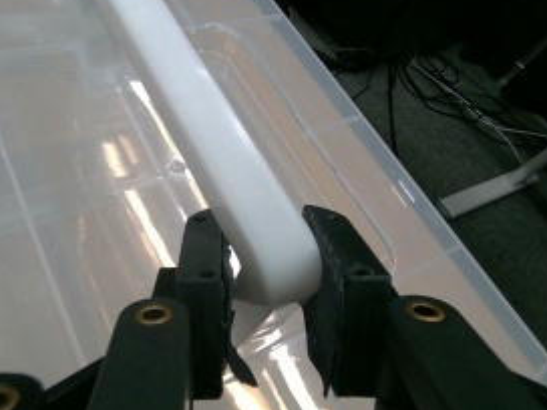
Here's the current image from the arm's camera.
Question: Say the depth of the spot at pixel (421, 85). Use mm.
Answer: approx. 1751mm

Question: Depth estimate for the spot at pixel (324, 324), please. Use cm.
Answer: approx. 8.5cm

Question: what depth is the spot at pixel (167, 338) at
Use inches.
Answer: approx. 2.4in

